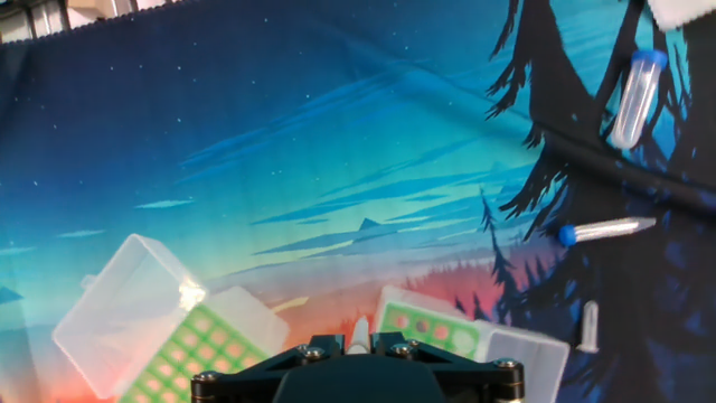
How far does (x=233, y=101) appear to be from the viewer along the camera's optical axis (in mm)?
575

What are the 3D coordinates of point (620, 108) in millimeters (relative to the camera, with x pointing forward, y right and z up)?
(566, 288, 112)

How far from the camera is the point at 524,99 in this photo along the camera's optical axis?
571 mm

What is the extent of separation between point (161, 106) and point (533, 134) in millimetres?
417

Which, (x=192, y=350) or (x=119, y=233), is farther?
(x=119, y=233)

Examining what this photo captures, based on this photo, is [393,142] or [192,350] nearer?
[192,350]

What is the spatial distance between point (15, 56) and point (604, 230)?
0.691 m

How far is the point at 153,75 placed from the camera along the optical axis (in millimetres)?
575

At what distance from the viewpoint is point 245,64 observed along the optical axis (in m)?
0.574

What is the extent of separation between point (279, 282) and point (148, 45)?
1.007 ft

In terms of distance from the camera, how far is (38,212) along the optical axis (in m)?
0.576

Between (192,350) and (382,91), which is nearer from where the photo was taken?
(192,350)

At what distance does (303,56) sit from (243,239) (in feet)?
0.715

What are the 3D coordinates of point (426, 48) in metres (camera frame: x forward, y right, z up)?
(0.572, 0.073, 0.181)

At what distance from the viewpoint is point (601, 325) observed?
57.0 cm

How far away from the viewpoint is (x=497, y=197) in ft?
1.874

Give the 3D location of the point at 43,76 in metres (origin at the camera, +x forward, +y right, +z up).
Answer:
(0.575, -0.364, 0.150)

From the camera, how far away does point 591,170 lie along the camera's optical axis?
56.5cm

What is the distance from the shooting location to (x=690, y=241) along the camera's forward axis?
1.867 ft

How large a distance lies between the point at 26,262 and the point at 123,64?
0.823 feet

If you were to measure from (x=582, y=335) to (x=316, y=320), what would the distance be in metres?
0.299
